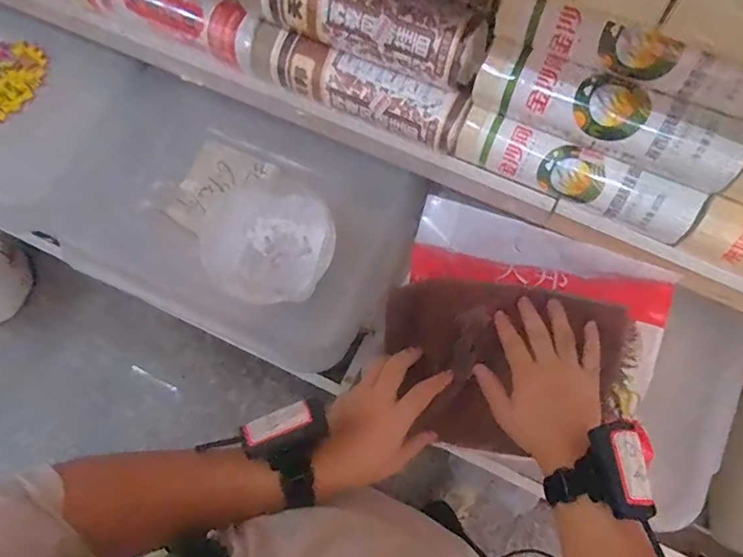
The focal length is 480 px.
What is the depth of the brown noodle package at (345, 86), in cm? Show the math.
Edge pixels: (250, 48), (462, 127)
Physical size ≈ 23.8 cm
Size in the image = sqrt((462 - 250)^2 + (127 - 48)^2) = 226 px
Distance from the camera = focal length * physical size / size in the image = 480 * 23.8 / 226 = 50.5 cm
